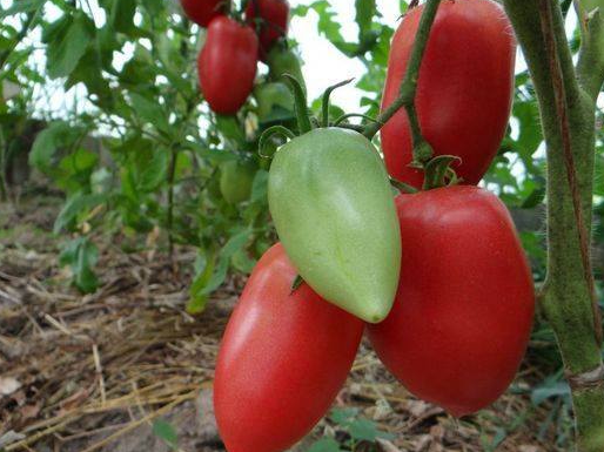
Does a 0.8 inches opening suffice to grasp the green tomato at (339, 220) across its width?
A) Yes B) No
B
What size is the green tomato at (339, 220) along its longest edge?
A) 2.9 inches B) 0.8 inches C) 1.3 inches D) 1.9 inches
A
I want to know how far the green tomato at (339, 220) is from the camera.
A) 3.0 inches B) 5.2 inches C) 9.0 inches D) 15.4 inches
D
Depth reading at the red tomato at (280, 363)?
A) 17.4 inches B) 27.3 inches C) 11.2 inches D) 7.1 inches
A
